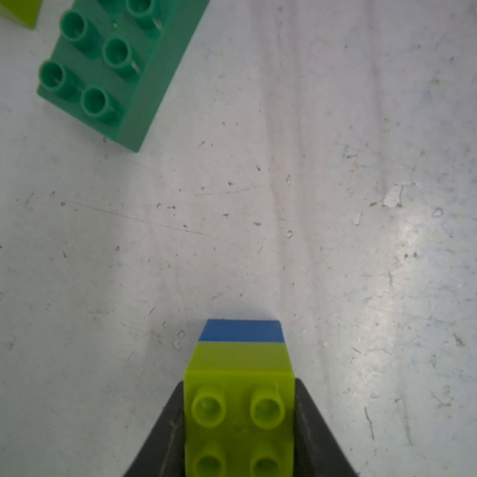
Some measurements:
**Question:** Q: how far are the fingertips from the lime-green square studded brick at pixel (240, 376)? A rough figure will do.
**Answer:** 3cm

